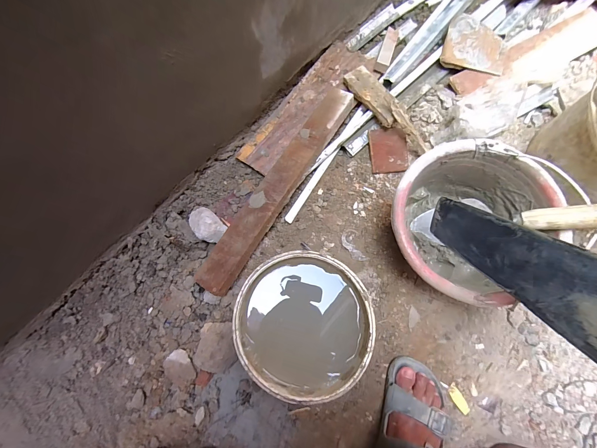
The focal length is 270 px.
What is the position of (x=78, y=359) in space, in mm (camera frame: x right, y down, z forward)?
(-415, 255, 507)

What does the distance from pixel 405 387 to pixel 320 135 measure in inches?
19.49

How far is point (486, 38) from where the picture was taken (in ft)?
1.977

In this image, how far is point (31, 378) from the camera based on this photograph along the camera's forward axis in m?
0.481

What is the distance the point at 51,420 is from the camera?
477 mm

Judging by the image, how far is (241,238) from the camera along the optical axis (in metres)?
0.506

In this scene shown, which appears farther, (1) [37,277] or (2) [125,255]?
(2) [125,255]

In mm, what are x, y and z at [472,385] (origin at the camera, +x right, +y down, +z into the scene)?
(314, 291, 485)

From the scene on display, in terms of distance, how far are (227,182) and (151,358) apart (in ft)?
1.226

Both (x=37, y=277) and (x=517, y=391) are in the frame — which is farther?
(x=517, y=391)

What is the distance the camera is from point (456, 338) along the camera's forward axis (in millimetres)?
505

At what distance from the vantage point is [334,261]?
37.1cm

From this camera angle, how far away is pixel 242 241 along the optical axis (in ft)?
1.653

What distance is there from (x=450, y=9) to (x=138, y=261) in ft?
2.936

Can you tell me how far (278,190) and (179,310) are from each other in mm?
299

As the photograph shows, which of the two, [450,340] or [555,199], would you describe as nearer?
[555,199]

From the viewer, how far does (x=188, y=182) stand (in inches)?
22.44

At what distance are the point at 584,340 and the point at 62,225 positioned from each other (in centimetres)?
65.4

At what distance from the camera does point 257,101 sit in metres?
0.560

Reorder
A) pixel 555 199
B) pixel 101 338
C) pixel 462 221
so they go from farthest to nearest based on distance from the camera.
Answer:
pixel 101 338
pixel 555 199
pixel 462 221

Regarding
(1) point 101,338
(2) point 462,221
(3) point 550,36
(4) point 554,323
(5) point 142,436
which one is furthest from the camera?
(3) point 550,36

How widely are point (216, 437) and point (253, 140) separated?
57.6 centimetres

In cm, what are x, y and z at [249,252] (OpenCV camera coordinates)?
(-9.3, 5.5, 51.4)
